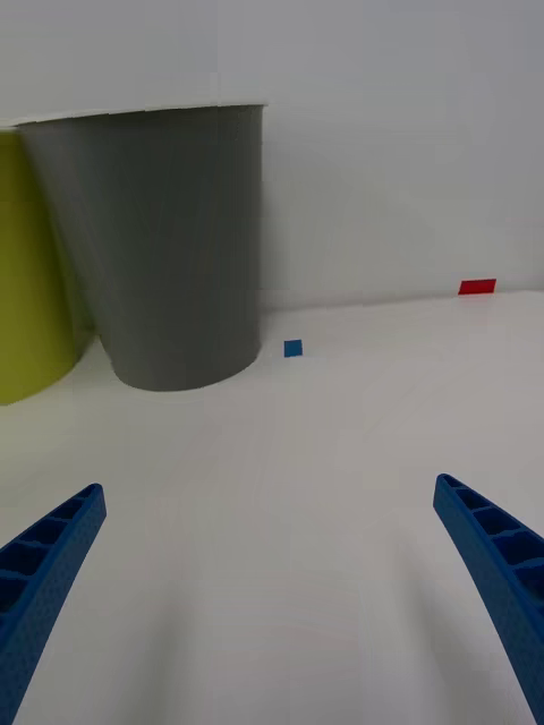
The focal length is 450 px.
The estimated depth of the spot at 30,373 from the camera is 0.427 m.
Between the spot at 274,236 and the spot at 333,450, the one lying at greater depth is the spot at 274,236.
In this photo, of the spot at 256,205 and the spot at 297,229, the more distant one is the spot at 297,229.
The distance from the spot at 256,205 to the spot at 149,321 is 0.138 m.
In camera coordinates, the spot at 149,321 has a depth of 0.378 m.
Measured from the camera, the spot at 135,250 is 0.343 m away.
